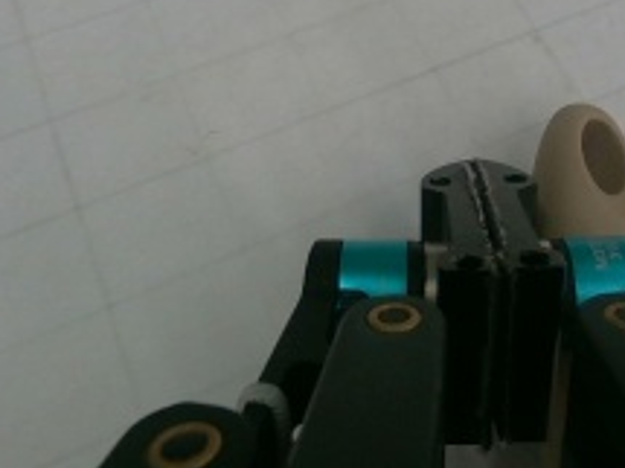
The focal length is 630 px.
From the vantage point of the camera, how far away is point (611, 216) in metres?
0.084

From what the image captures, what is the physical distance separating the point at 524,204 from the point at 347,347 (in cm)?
3.7

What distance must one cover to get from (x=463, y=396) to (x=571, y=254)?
2.1cm

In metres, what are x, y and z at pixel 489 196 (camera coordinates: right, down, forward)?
(0.024, -0.005, 0.083)

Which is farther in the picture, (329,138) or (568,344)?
(329,138)

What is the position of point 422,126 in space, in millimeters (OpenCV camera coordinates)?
(21, -21, 119)

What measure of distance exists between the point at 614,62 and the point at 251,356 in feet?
0.299

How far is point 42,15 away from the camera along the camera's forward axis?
0.440 ft

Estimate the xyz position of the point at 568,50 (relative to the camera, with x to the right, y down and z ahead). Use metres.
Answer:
(0.053, -0.038, 0.122)

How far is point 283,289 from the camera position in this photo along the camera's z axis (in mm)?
111

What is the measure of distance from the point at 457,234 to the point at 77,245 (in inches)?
2.80

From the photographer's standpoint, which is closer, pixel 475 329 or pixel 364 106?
pixel 475 329

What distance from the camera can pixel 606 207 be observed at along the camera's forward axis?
0.084 metres

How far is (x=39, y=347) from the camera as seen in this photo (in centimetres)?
11.2

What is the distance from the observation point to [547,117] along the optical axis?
0.118 m

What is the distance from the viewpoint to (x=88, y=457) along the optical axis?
0.345 feet

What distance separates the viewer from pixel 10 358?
0.111 metres

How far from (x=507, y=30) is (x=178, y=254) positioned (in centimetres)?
7.8

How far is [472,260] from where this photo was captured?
0.234 ft

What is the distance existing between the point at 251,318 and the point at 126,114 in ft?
0.154
